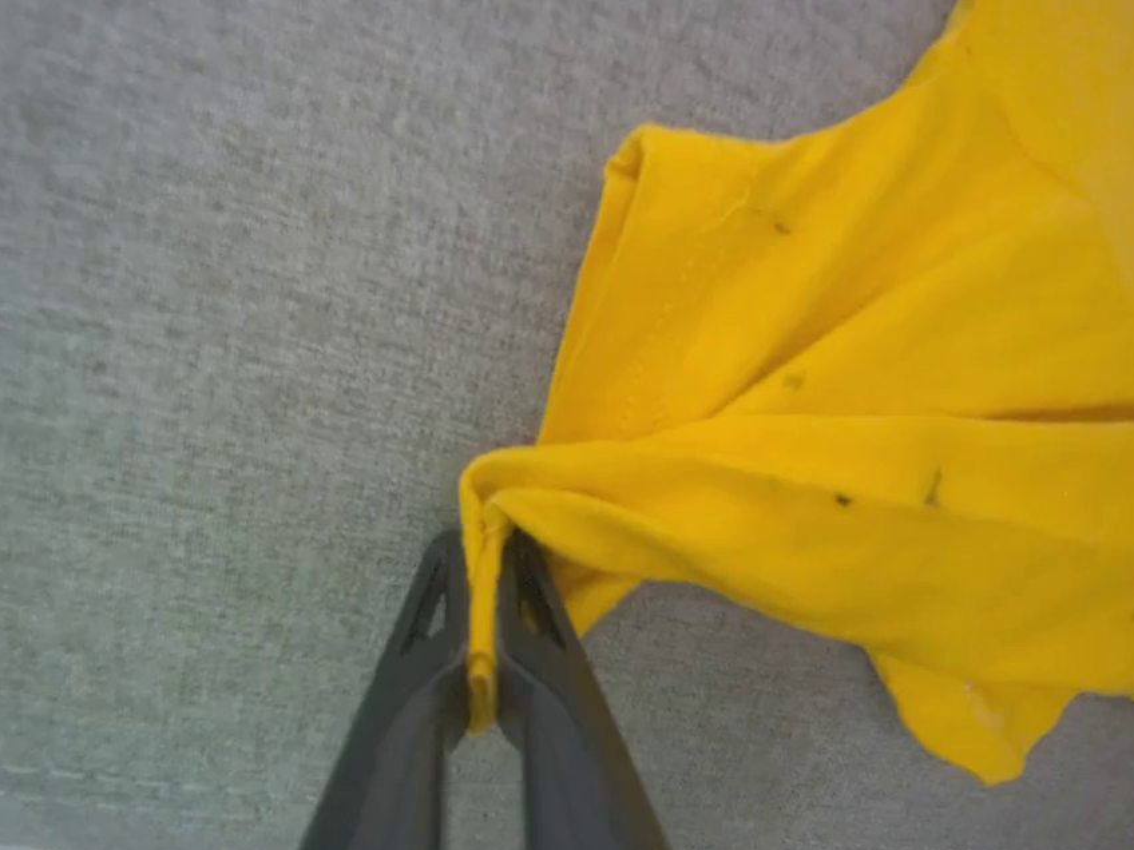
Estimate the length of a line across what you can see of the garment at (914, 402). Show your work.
Real size: about 11.6 cm
Endpoints: (914, 71), (914, 733)
Size in the image = 733 - 71 = 662 px
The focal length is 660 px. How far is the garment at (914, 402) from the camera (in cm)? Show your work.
Depth = focal length * real size / size in the image = 660 * 11.6 / 662 = 11.6 cm
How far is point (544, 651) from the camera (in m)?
0.07
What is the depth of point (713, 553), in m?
0.10
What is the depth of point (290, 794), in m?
0.10
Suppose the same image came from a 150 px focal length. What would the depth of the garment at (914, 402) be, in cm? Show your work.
Depth = focal length * real size / size in the image = 150 * 11.6 / 662 = 2.6 cm
